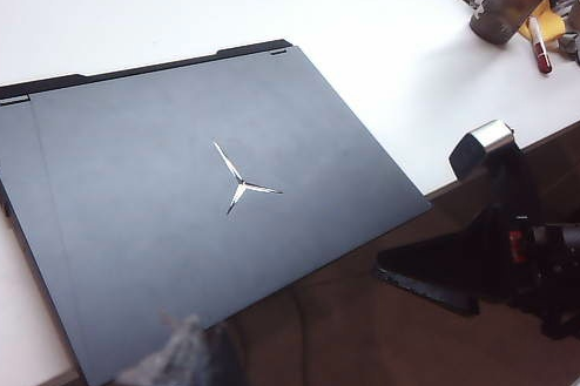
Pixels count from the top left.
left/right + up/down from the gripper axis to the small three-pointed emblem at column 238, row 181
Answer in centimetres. left by 1.0; down by 19.5
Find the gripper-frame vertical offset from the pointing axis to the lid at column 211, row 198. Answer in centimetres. down by 19.5
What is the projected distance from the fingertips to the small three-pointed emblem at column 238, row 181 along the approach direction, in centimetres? 33.3
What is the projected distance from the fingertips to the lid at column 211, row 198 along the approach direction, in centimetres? 30.7
